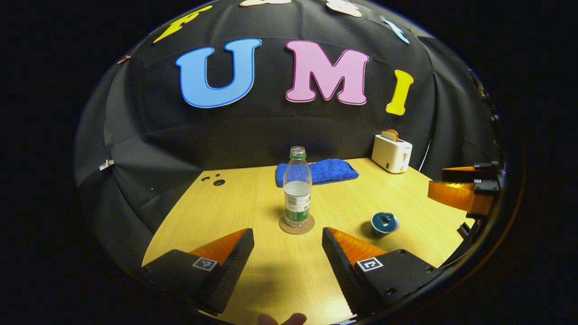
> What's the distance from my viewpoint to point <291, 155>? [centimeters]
27.3 cm
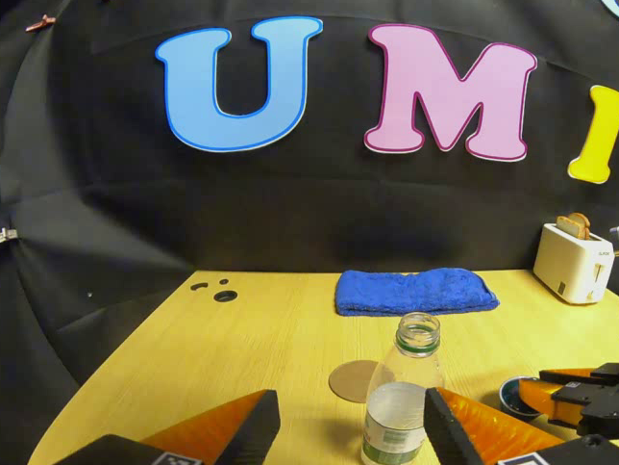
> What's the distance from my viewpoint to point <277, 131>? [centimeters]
55.9 cm
